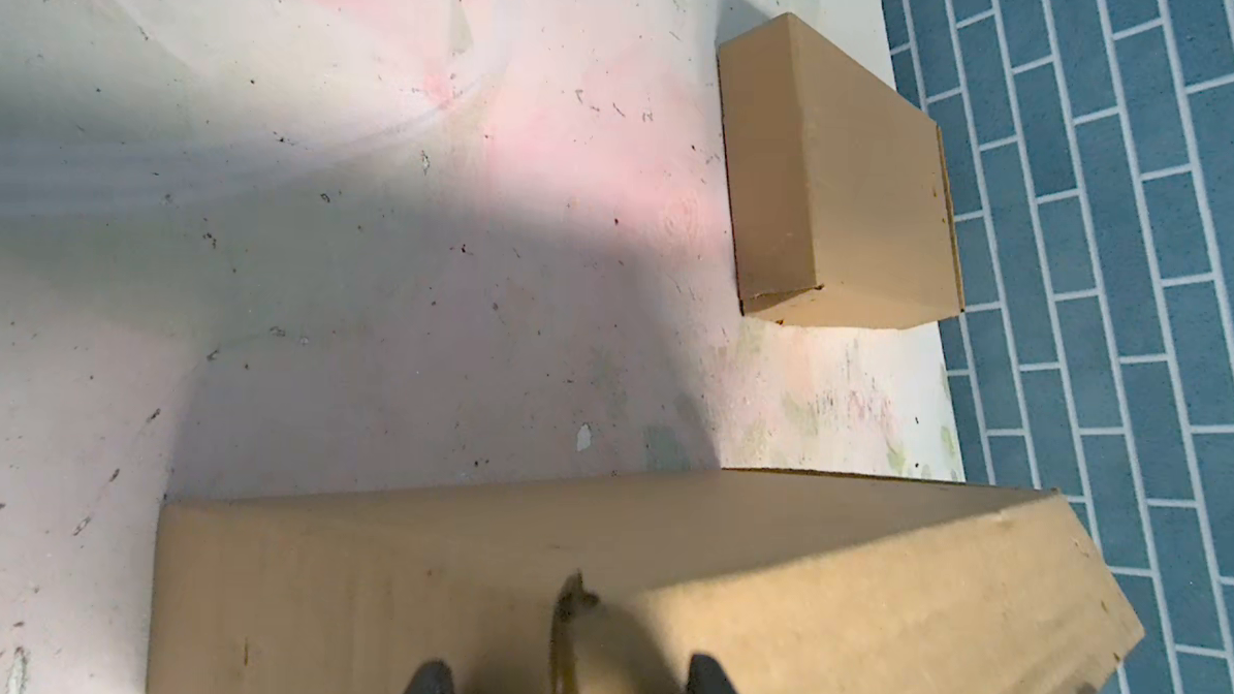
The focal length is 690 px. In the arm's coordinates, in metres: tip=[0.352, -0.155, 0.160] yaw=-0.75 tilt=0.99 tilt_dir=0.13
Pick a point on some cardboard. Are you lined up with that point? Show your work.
Cardboard: at (915, 624)
Going straight down, the gripper lands at: (555, 691)
Error right in the picture ≈ 0.092 m
Error up in the picture ≈ -0.003 m
Picture right, in the arm's axes = (cos(yaw), sin(yaw)) = (cos(-0.75), sin(-0.75)) = (0.732, -0.682)
Picture up, in the arm's axes = (-sin(yaw), cos(yaw)) = (0.682, 0.732)
Move = error right · picture right + error up · picture up = 0.092 · (0.732, -0.682) + (-0.003) · (0.682, 0.732) = (0.065, -0.065) m
Goal = tip + move = (0.352, -0.155) + (0.065, -0.065) = (0.417, -0.220) m
Distance to move = √(0.065² + (-0.065)²) = 0.092 m
Lined up (within 0.02 m)? 0.092 ≥ 0.02, so no
